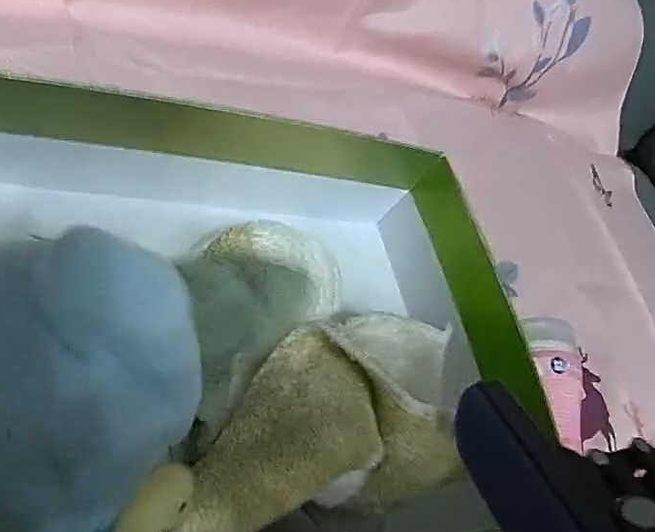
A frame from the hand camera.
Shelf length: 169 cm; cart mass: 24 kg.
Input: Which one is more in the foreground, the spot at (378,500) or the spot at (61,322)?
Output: spot at (61,322)
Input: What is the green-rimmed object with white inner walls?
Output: An open box
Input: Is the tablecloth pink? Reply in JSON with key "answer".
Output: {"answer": "yes"}
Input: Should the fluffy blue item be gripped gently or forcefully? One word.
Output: Gently
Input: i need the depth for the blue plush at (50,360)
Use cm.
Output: 14.3
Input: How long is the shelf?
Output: 169 cm
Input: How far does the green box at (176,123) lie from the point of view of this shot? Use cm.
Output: 24.9
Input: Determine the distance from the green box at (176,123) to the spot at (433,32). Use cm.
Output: 35.3
